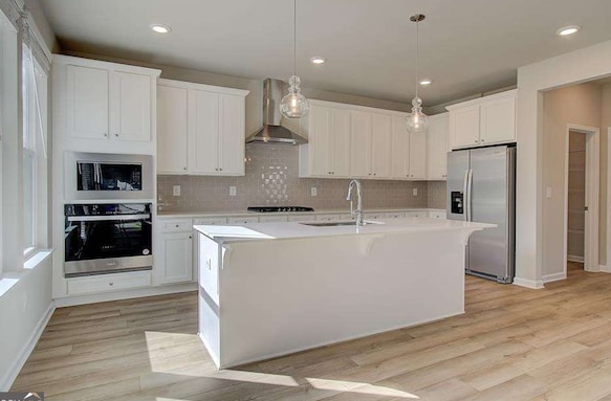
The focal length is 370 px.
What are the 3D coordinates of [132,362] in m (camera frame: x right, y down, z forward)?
(-1.15, 1.08, 2.54)

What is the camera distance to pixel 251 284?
2.54 meters

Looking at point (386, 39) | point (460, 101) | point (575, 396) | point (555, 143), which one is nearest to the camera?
point (575, 396)

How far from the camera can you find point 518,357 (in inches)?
101

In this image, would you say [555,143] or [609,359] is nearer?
[609,359]

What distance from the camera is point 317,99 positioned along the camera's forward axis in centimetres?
555

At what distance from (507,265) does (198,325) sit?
3694 millimetres

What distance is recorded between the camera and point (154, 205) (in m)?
4.02

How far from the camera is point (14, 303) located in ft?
7.61

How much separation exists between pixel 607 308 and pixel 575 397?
2063mm

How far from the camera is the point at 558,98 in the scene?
460cm

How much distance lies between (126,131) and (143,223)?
971mm

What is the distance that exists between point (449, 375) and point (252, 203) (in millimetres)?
3446

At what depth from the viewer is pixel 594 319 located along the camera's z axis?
328cm

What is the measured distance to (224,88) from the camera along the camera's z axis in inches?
180

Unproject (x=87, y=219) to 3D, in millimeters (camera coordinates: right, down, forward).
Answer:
(-2126, 183, 3701)

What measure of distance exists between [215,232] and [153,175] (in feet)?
6.12

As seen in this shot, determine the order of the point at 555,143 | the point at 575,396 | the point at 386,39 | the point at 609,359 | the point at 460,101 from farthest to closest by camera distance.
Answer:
the point at 460,101 → the point at 555,143 → the point at 386,39 → the point at 609,359 → the point at 575,396

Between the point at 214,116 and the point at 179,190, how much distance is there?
3.36 feet

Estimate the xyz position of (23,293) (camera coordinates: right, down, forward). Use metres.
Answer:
(-1.87, 0.62, 2.54)

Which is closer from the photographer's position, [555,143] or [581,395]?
[581,395]

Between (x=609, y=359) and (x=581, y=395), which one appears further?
(x=609, y=359)

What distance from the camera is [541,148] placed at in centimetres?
436
